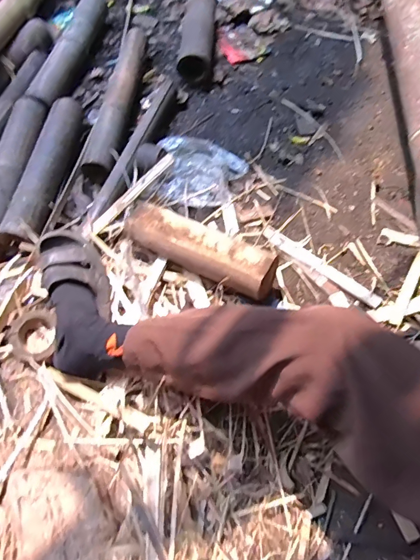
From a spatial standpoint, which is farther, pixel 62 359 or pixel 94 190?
pixel 94 190

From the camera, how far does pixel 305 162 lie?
892mm

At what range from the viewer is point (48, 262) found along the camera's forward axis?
2.293 ft

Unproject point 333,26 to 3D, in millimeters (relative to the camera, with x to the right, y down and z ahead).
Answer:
(347, -714, 1134)

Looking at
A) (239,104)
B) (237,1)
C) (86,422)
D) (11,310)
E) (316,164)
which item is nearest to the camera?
(86,422)

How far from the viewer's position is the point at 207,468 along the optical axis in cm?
59.8

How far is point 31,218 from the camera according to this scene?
75.9 centimetres

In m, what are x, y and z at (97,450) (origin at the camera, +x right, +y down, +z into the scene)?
(-0.174, 0.265, 0.624)

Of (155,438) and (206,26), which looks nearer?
(155,438)

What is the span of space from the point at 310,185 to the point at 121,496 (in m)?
0.67

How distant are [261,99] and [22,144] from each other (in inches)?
22.60

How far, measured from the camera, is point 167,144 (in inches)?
35.33

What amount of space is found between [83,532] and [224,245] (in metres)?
0.48

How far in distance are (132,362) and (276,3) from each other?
1.16 metres

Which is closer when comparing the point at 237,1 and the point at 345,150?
the point at 345,150

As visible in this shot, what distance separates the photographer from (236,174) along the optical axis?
0.87 metres

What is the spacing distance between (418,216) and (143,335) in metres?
0.57

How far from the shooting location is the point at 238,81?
103.6 centimetres

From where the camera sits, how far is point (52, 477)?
560 millimetres

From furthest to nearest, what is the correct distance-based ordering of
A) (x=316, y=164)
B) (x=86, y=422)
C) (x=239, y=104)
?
1. (x=239, y=104)
2. (x=316, y=164)
3. (x=86, y=422)

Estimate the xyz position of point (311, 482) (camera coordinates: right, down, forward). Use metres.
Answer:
(0.152, 0.302, 0.597)

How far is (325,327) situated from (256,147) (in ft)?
2.06

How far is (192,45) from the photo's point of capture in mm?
1022
